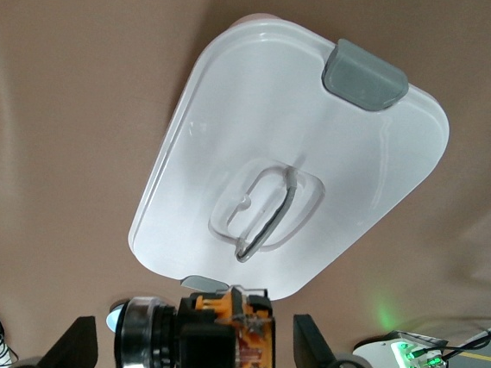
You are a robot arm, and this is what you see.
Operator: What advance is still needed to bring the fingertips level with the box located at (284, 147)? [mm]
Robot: 140 millimetres
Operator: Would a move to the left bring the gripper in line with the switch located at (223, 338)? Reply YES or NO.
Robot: NO
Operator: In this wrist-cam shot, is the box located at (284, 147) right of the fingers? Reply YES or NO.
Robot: YES
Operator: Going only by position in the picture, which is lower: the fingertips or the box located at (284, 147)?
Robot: the fingertips
